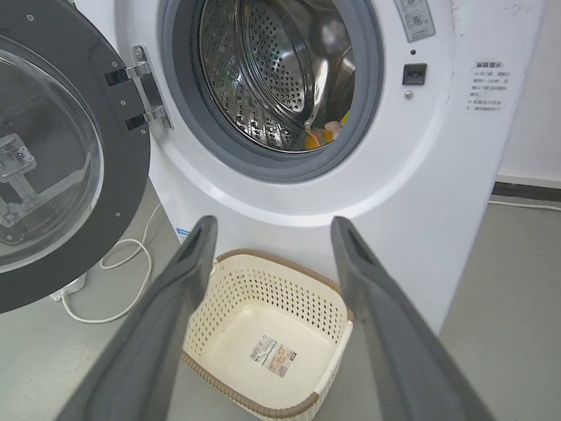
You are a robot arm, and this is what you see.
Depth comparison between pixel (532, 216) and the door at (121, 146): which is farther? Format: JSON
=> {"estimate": "pixel (532, 216)"}
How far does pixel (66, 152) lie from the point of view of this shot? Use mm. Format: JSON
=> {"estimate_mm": 392}
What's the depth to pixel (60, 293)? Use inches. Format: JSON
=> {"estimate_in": 30.3}
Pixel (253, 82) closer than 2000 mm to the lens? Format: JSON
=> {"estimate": true}
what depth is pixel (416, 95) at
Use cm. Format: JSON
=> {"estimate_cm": 32.3}
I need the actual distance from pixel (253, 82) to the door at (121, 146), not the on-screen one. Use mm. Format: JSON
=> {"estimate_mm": 391}
